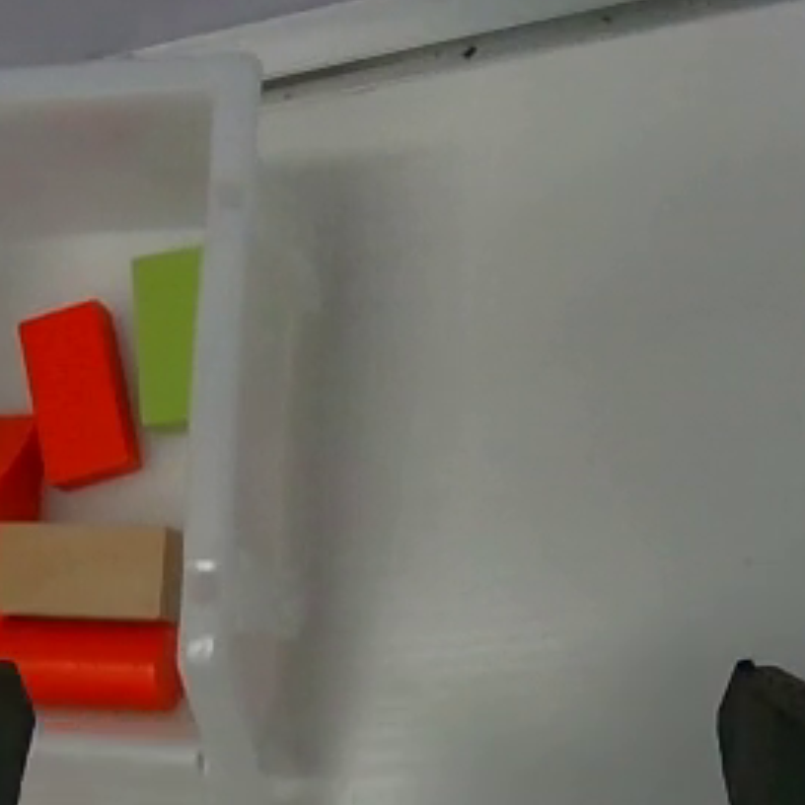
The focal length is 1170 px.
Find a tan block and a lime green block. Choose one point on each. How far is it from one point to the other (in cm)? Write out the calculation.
Tan block: at (57, 569), depth: about 30.8 cm
Lime green block: at (161, 279), depth: about 32.8 cm
Difference across the image: about 8.4 cm
Depth difference = 32.8 - 30.8 = 2.0 cm
Distance = sqrt(difference across the image^2 + depth difference^2) = sqrt(8.4^2 + 2.0^2) = 8.6 cm
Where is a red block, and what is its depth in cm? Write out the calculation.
Location: (69, 347)
Opposite edges: (62, 310), (96, 481)
Apparent span = sqrt((96 - 62)^2 + (481 - 310)^2) = 174 px
Real span: about 5.1 cm
Depth = focal length * real span / apparent span = 1170 * 5.1 / 174 = 34.3 cm
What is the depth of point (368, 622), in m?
0.318
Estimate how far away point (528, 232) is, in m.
0.325
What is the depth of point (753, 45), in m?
0.320
